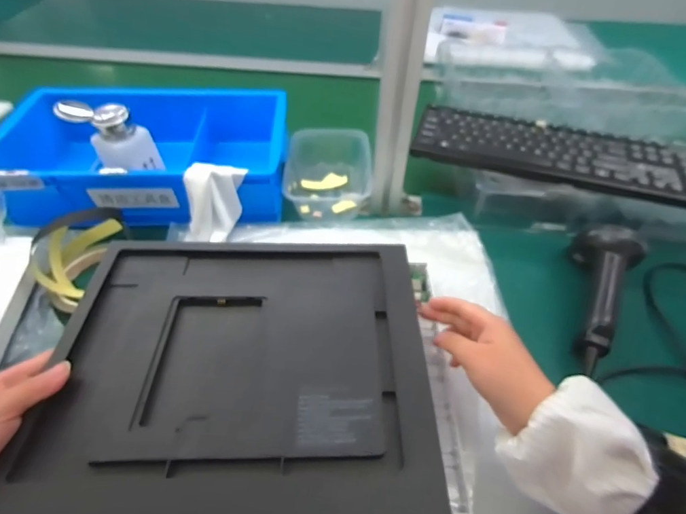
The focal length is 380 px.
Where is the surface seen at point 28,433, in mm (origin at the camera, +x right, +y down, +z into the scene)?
(-222, 126, 272)

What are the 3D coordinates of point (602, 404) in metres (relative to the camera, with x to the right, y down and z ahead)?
(0.171, 0.098, 0.243)

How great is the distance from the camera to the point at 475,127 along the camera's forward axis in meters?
0.543

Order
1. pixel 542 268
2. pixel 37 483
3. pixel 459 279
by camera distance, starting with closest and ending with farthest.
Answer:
pixel 37 483 < pixel 459 279 < pixel 542 268

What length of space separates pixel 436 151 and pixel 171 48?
1800 millimetres

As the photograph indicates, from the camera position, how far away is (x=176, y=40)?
1.836 meters

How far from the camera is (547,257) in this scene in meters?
0.503

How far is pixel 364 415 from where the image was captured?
0.933ft

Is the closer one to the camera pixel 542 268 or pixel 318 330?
pixel 318 330

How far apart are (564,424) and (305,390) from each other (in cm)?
17.9

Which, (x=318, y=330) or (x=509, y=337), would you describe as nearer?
(x=509, y=337)

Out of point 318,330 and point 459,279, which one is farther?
point 459,279

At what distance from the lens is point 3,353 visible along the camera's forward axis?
377mm

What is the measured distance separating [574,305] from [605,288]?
47mm

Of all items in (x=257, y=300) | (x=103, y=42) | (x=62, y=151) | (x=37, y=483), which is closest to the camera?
(x=37, y=483)

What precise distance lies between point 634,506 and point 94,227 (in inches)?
23.96

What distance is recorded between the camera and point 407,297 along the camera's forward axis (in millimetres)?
362

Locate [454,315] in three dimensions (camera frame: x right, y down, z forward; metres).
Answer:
(0.101, 0.054, 0.343)

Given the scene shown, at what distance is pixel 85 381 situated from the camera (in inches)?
12.03

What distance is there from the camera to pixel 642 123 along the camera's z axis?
0.699m

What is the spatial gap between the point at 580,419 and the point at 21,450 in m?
0.370

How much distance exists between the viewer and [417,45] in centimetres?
38.1

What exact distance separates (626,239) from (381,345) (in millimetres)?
317
